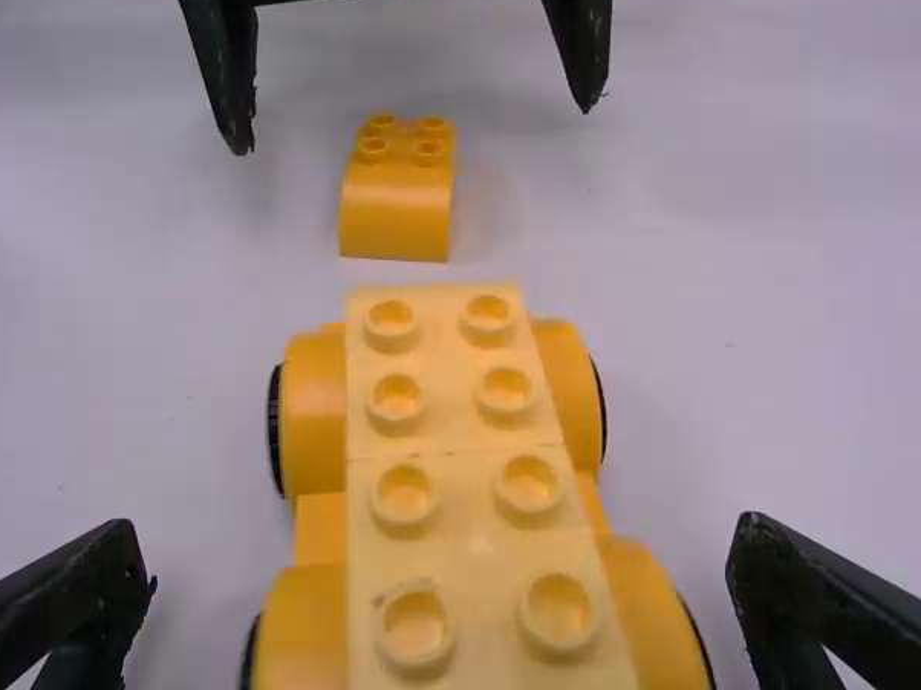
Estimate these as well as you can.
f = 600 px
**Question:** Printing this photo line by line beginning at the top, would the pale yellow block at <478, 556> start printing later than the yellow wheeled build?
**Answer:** yes

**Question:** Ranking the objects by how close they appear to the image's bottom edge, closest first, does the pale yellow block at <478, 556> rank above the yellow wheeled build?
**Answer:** yes

